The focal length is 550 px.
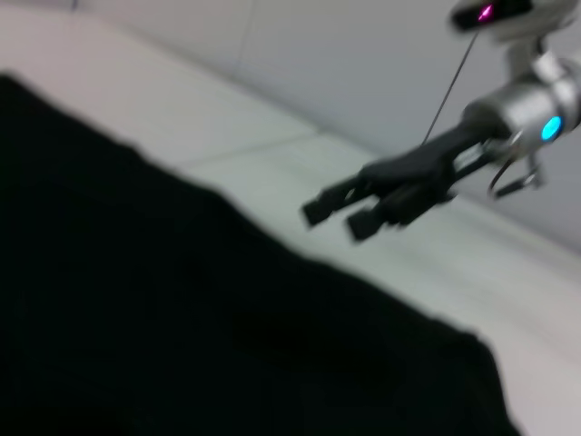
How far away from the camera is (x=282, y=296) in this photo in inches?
17.73

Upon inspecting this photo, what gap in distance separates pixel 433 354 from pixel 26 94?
520mm

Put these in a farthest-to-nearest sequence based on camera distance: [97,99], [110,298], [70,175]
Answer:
1. [97,99]
2. [70,175]
3. [110,298]

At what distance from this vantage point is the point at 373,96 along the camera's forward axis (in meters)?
0.942

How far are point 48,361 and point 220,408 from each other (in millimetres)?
103

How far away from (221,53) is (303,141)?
30.8 centimetres

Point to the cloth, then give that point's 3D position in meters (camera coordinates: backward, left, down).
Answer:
(137, 300), at (-0.397, 0.105, 0.057)

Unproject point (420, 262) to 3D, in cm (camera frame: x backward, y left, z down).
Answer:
(-61.0, -15.0, 4.6)

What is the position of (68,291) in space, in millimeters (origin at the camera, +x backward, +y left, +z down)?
(-382, 148, 48)

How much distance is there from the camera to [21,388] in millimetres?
302

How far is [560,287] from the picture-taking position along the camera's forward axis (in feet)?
2.229

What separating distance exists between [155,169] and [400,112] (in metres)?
0.498

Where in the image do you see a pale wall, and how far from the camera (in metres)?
[363, 54], 0.927 metres

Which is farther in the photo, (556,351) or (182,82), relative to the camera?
(182,82)

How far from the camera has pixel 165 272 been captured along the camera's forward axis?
1.426ft

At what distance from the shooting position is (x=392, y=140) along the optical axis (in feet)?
3.113

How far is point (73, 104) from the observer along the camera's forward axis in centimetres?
66.3

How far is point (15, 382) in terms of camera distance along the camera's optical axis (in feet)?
0.993

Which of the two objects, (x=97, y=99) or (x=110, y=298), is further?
(x=97, y=99)
